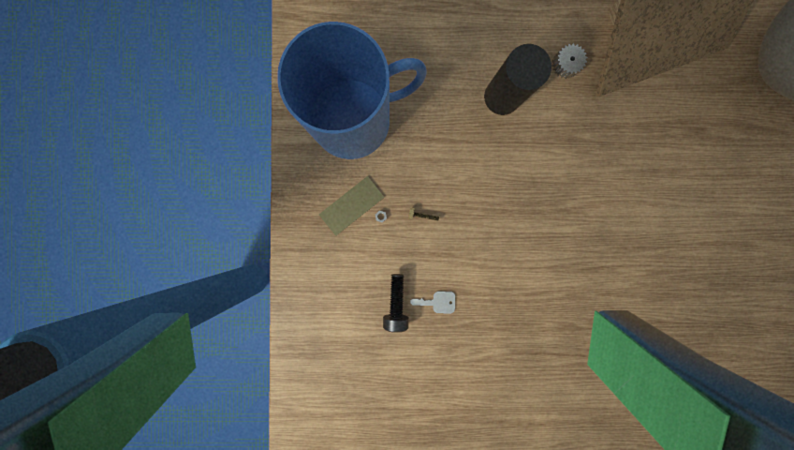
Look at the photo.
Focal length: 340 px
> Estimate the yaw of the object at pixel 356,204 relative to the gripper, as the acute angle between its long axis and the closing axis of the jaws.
38 degrees
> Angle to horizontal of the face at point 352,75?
89 degrees
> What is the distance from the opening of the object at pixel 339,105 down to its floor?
11 centimetres
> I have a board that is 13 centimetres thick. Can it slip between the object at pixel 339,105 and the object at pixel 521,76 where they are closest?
nope
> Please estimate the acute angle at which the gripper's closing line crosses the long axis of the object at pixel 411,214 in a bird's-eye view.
11 degrees
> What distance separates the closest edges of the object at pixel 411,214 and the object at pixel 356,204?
3 centimetres
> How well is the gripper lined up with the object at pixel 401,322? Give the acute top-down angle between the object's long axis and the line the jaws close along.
88 degrees
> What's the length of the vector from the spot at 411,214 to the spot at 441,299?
11 centimetres
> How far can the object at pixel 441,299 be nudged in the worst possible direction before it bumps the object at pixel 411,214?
9 centimetres
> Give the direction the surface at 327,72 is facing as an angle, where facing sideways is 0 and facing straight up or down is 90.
0 degrees
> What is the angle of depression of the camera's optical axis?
89 degrees
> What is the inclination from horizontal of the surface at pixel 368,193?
0 degrees
